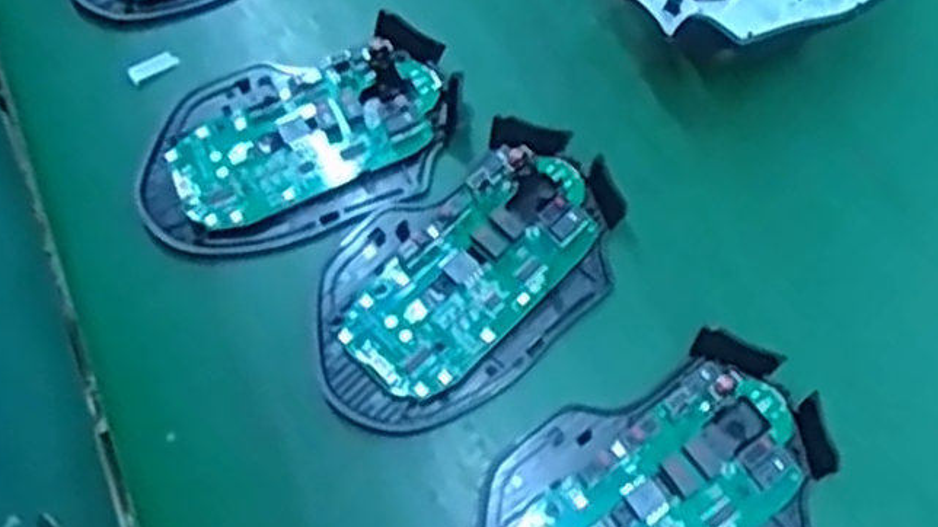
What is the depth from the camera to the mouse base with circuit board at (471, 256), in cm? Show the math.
Edge pixels: (324, 397), (609, 172)
True span parallel to the image plane: about 12.2 cm
Span in the image = sqrt((609 - 324)^2 + (397 - 172)^2) = 363 px
Focal length: about 1050 px
Depth = focal length * true span / span in the image = 1050 * 12.2 / 363 = 35.3 cm
